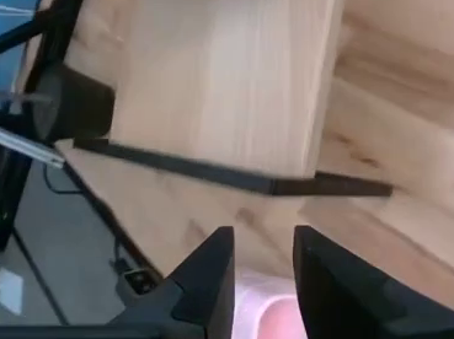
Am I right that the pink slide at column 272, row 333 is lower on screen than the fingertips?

yes

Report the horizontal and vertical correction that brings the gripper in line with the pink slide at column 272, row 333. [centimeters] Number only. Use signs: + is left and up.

[-2.3, -18.7]

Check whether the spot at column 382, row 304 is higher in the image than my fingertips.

no

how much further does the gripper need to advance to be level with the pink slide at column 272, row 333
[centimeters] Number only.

17.2

